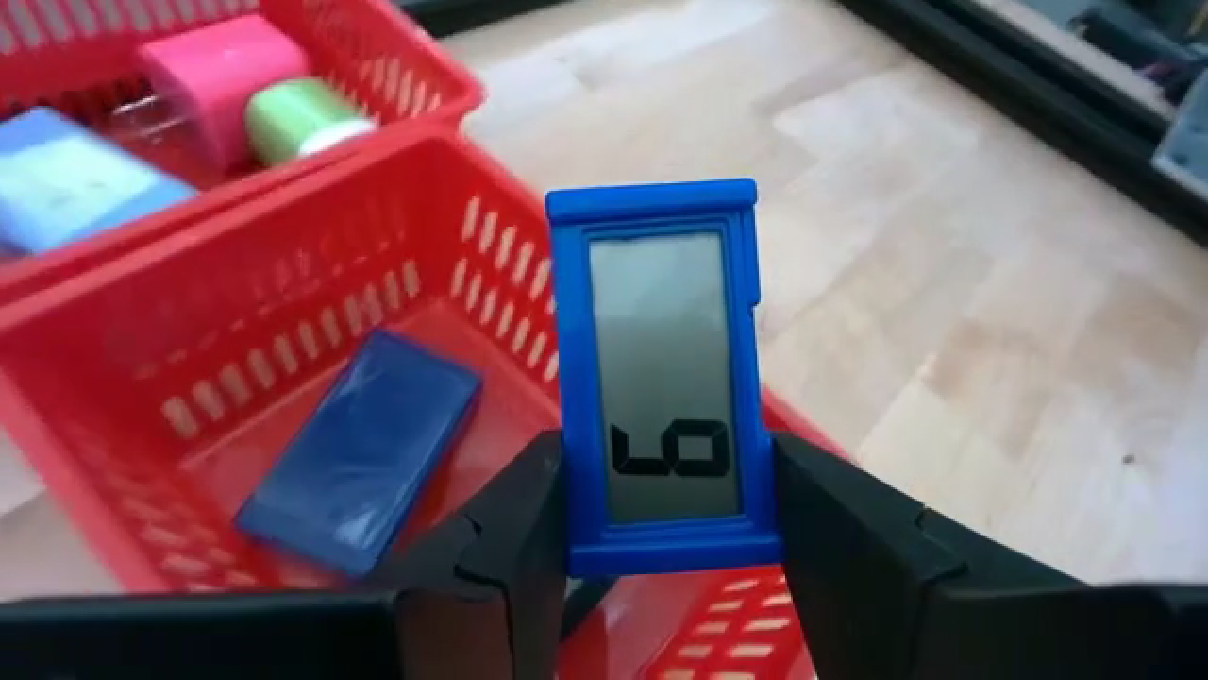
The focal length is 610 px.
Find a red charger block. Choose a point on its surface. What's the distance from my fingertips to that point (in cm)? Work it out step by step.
Where the fingertips would meet: pixel (665, 453), depth ≈ 11.0 cm
Red charger block: pixel (212, 65), depth ≈ 18.7 cm
Ahead = object depth - fingertip depth = 18.7 - 11.0 = 7.7 cm
Right of the fingertips ≈ -13.3 cm
Down from the fingertips ≈ -10.6 cm
Total distance = sqrt(ahead^2 + right^2 + down^2) = sqrt(7.7^2 + (-13.3)^2 + (-10.6)^2) = 18.7 cm
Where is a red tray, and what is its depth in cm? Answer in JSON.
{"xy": [174, 357], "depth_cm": 13.9}
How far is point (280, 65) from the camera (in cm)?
19.7
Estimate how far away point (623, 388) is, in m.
0.098
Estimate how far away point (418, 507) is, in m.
0.162
